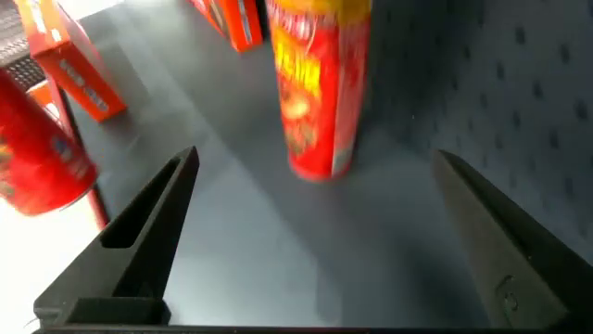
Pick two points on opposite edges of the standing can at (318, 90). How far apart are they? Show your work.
Real span ~ 6.9 cm
Endpoints: (279, 90), (365, 90)
Span in the image = 365 - 279 = 86 px
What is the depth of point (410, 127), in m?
0.31
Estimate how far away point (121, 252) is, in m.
0.07
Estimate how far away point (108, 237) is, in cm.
7.9
